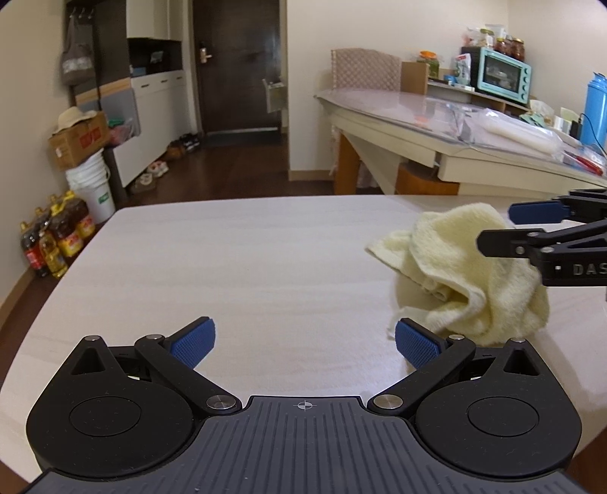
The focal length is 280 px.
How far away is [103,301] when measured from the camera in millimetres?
223

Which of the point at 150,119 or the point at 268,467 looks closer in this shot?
the point at 268,467

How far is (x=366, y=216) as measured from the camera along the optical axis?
1.134 ft

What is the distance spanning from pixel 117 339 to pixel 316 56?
70.08 inches

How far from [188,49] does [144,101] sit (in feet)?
3.662

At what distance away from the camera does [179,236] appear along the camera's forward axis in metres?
0.312

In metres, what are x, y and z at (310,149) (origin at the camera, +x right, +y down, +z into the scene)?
(0.048, -0.691, 1.847)

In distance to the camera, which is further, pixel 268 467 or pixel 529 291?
pixel 529 291

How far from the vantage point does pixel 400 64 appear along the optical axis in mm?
1387

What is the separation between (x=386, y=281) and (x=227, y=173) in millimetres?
2116

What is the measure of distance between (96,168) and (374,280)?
1899 millimetres

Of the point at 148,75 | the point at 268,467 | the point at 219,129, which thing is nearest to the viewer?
the point at 268,467

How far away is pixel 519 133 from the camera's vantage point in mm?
393

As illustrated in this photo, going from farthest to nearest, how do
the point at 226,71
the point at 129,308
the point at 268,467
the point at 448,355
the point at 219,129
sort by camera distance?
1. the point at 219,129
2. the point at 226,71
3. the point at 129,308
4. the point at 448,355
5. the point at 268,467

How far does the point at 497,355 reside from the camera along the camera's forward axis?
0.076m

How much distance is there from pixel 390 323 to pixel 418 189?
278 mm

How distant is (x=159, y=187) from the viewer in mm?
1967

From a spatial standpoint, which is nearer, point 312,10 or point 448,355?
point 448,355

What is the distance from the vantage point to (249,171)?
216.4 centimetres

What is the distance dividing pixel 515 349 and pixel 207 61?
11.546ft

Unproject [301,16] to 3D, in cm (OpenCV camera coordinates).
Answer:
(-1.2, -140.9, 127.3)

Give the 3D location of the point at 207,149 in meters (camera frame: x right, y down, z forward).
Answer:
(-0.987, -1.047, 2.690)

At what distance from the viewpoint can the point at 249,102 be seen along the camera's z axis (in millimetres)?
2845
